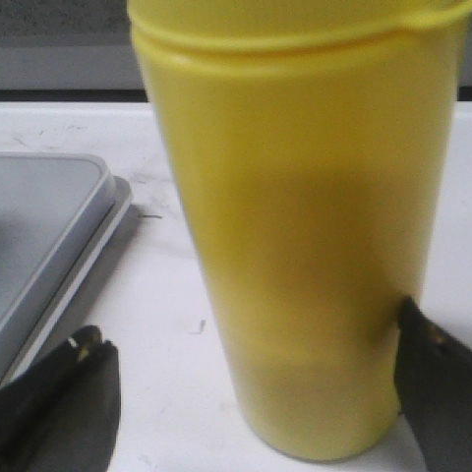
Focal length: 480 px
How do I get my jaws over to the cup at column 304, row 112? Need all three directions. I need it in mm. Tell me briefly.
Estimate: 7 millimeters right, 60 millimeters up and 20 millimeters back.
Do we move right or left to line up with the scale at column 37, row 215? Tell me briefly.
Left.
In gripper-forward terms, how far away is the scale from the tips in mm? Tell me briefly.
The scale is 113 millimeters ahead.
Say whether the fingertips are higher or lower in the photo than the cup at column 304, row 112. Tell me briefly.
In the photo, the fingertips appear lower than the cup at column 304, row 112.
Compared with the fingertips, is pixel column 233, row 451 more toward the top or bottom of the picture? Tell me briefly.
Pixel column 233, row 451 is closer to the bottom edge than the fingertips.
